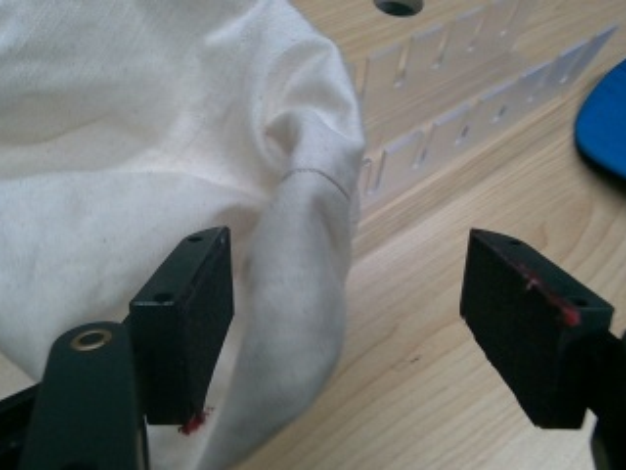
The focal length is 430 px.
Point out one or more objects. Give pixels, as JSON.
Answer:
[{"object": "white cap", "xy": [89, 167]}, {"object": "clear slotted plastic strip", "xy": [450, 98]}]

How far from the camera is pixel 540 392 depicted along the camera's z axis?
7.7 centimetres

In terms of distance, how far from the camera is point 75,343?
66 millimetres

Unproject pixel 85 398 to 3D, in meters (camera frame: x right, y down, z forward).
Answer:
(-0.030, 0.021, 0.055)

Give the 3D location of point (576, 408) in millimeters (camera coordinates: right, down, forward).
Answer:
(46, 30, 74)

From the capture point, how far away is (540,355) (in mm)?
77

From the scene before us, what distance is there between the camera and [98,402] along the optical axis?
5.4 centimetres

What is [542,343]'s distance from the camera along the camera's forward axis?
0.249 ft

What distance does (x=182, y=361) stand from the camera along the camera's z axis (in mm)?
74

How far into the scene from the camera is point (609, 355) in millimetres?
70

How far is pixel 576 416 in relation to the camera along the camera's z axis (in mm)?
75

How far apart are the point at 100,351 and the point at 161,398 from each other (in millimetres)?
17
